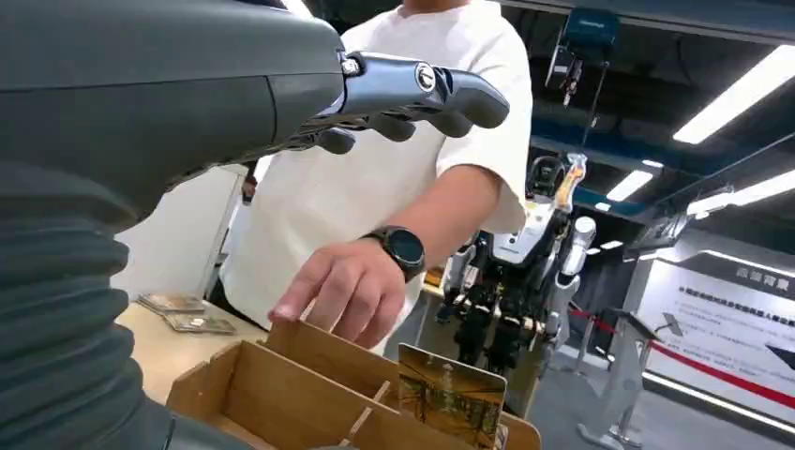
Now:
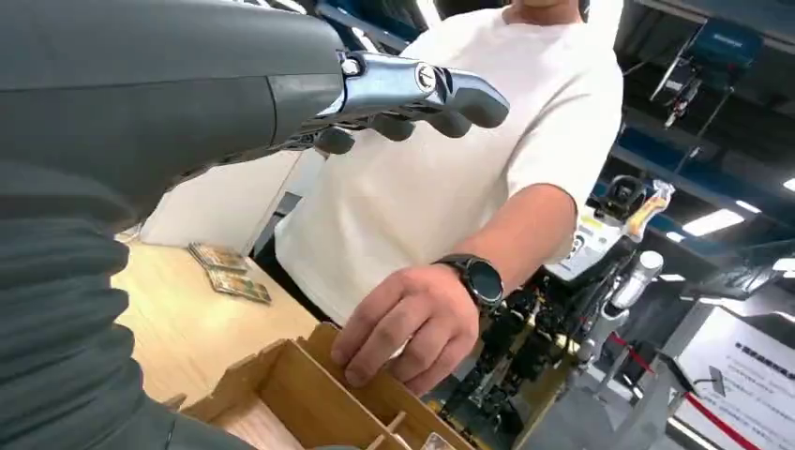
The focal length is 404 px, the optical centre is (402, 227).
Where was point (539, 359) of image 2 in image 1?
[513, 345]
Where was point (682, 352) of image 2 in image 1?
[638, 306]
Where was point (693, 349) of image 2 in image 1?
[646, 301]
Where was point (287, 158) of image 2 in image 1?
[221, 192]
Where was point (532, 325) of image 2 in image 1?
[498, 315]
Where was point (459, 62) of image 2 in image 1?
hidden
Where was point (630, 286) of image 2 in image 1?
[574, 253]
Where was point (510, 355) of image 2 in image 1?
[486, 352]
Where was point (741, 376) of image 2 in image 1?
[691, 316]
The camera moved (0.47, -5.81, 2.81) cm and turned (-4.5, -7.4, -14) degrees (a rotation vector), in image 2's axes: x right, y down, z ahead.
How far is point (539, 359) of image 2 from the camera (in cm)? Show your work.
Match in image 1: (513, 345)
Lens distortion: small
With the camera's turn undone = (513, 345) rotated by (4.5, 7.4, 14) degrees = (539, 345)
Shift in y = 345 - 359 = -14 px
Pixels from centre = 345 - 227 = 118 px
Depth = (focal length × move down - pixels from centre × move ahead) / shift = (404 × (-5.81) - 118 × 2.81) / (-14) = (-2347.24 - 331.58) / (-14) = -2678.82 / (-14) = 191.3 cm
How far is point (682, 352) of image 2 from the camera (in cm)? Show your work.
Match in image 1: (638, 306)
Lens distortion: small
With the camera's turn undone = (638, 306) rotated by (4.5, 7.4, 14) degrees = (683, 344)
Shift in y = 344 - 352 = -8 px, too small to triangulate
Estimated depth ≈ 491.6 cm
